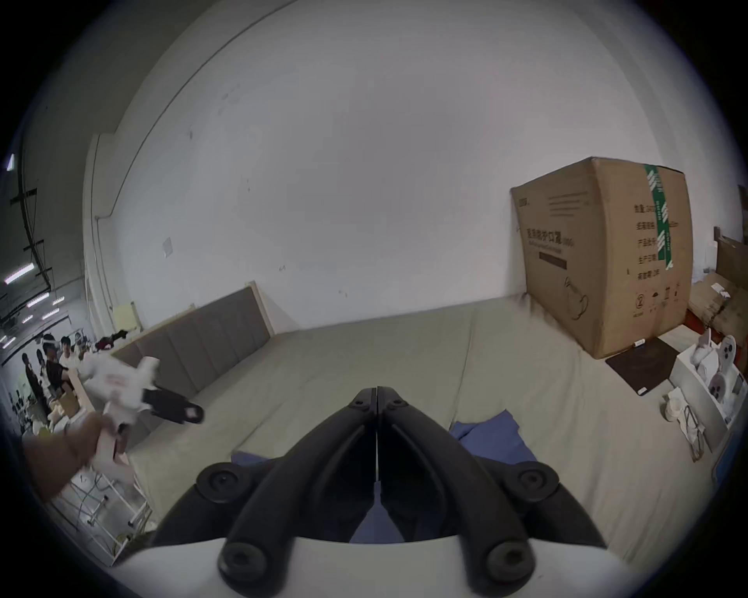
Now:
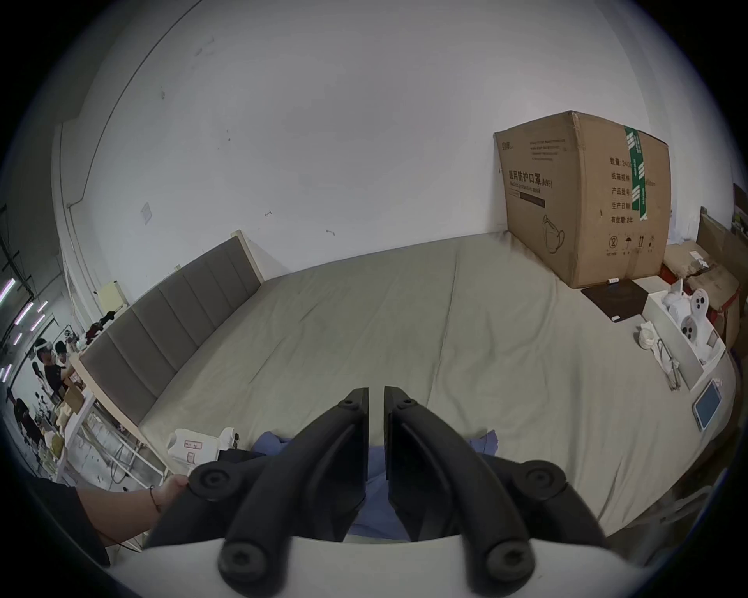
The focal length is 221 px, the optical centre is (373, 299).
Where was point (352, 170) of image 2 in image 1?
[367, 229]
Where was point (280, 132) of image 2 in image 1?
[298, 186]
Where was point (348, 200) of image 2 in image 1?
[362, 261]
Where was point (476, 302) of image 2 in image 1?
[490, 381]
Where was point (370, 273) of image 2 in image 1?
[380, 340]
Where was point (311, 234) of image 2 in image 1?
[324, 293]
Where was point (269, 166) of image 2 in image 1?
[286, 219]
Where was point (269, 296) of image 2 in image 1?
[276, 351]
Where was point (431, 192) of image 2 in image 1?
[448, 254]
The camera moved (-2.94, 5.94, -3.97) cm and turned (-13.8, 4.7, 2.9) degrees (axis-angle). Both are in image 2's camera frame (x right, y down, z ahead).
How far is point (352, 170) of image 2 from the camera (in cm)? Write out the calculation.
Match in image 1: (367, 229)
Lens distortion: too large to triangulate
Estimated depth ~ 95.9 cm
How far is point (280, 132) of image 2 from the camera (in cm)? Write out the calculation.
Match in image 1: (298, 186)
Lens distortion: too large to triangulate
Estimated depth ~ 87.3 cm
